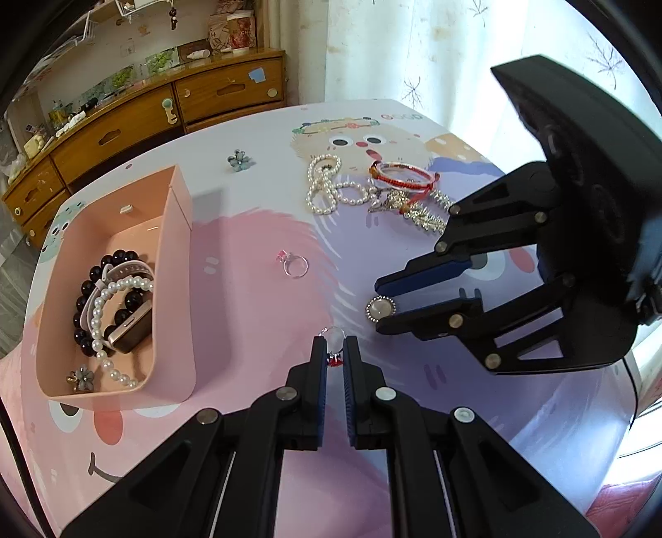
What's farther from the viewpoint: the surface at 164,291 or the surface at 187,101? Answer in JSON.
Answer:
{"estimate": "surface at 187,101"}
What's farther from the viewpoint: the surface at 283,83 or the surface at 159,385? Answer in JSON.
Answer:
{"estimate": "surface at 283,83"}
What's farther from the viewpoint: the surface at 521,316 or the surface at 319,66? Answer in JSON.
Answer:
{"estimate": "surface at 319,66"}
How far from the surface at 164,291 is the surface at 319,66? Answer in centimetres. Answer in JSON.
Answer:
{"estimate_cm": 58.7}
